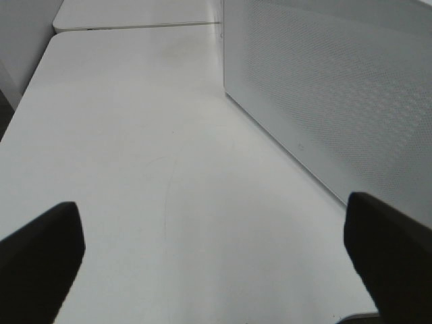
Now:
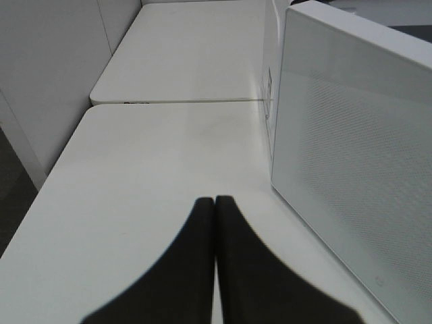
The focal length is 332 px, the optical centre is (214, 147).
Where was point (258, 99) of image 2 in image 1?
[215, 22]
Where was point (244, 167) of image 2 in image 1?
[202, 80]
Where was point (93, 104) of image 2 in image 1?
[57, 32]
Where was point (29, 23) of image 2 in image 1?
out of view
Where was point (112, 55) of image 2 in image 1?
out of view
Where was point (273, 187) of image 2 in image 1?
[226, 93]
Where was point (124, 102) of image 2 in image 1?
[87, 29]
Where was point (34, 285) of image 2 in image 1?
[26, 176]
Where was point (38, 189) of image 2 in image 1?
[14, 108]
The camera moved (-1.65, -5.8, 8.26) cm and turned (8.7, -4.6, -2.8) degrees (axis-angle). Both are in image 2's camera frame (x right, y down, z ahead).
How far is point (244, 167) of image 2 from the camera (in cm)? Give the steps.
Match in image 1: (202, 80)
Lens distortion: small
Corrected for the turn = (202, 80) rotated by (-8.7, 4.6, 2.8) degrees = (231, 131)
Parallax in y = 131 - 167 = -36 px
Pixels from centre = 131 - 147 = -16 px
Depth = (focal length × move down - pixels from centre × move ahead) / parallax = (332 × (-5.8) - (-16) × 8.26) / (-36) = (-1925.6 - (-132.16)) / (-36) = -1793.44 / (-36) = 49.8 cm
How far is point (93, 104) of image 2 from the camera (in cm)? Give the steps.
Match in image 1: (57, 32)
Lens distortion: small
Corrected for the turn = (57, 32) rotated by (-8.7, 4.6, 2.8) degrees = (98, 83)
Parallax in y = 83 - 104 = -21 px
Pixels from centre = 83 - 147 = -64 px
Depth = (focal length × move down - pixels from centre × move ahead) / parallax = (332 × (-5.8) - (-64) × 8.26) / (-21) = (-1925.6 - (-528.64)) / (-21) = -1396.96 / (-21) = 66.5 cm
